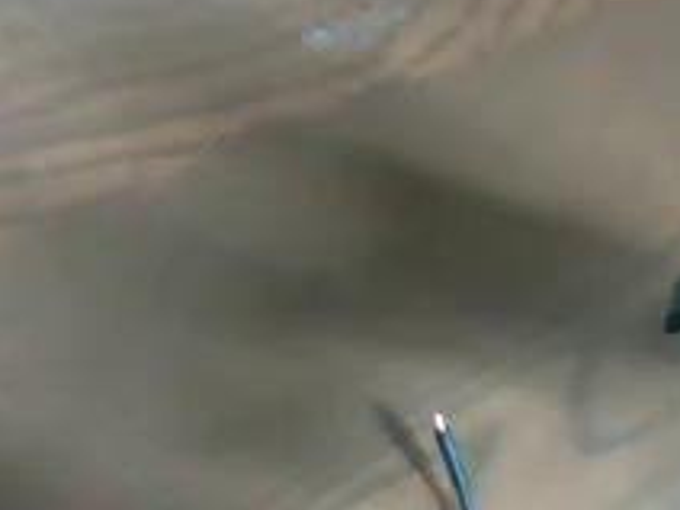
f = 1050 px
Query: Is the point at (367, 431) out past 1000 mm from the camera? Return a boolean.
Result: False
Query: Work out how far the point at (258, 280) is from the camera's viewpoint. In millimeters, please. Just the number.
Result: 467
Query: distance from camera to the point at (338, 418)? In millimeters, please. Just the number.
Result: 443
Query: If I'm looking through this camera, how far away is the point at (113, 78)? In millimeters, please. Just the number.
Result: 499
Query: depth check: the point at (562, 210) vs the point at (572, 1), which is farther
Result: point at (572, 1)
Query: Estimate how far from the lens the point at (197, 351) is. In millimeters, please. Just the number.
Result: 433
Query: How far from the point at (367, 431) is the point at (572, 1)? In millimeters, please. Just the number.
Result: 391
